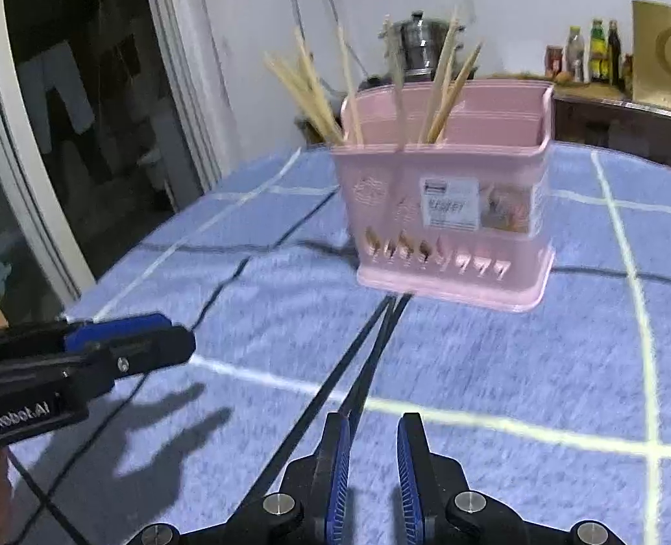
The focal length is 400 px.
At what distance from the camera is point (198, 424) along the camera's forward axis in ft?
0.744

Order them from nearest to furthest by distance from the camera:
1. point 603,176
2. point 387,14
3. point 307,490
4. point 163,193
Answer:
point 307,490 < point 603,176 < point 387,14 < point 163,193

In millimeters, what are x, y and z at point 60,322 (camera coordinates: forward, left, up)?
(185, 156, -22)

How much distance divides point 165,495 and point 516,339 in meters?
0.228

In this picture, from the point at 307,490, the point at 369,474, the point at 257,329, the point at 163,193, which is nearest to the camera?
the point at 307,490

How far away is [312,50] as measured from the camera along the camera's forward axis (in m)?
1.382

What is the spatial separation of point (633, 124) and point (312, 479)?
1.538 metres

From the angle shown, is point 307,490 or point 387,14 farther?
point 387,14

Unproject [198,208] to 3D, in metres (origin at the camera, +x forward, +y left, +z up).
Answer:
(0.606, 0.218, 0.105)

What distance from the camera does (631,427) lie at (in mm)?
149

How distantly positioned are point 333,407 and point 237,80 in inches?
48.85

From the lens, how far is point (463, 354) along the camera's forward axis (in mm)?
226

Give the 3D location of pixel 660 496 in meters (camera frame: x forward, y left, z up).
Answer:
(0.113, -0.147, -0.097)

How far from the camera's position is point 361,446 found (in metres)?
0.189

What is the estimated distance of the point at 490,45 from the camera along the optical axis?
1.314 meters

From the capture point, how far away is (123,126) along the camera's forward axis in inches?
113.18

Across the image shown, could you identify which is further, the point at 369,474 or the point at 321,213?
the point at 321,213

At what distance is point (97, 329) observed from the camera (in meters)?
0.179

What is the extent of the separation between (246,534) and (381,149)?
0.753 ft

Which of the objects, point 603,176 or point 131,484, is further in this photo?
point 603,176

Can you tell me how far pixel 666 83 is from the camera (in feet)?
2.316

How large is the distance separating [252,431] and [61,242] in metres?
0.987

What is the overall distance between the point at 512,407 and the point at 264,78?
1.344m
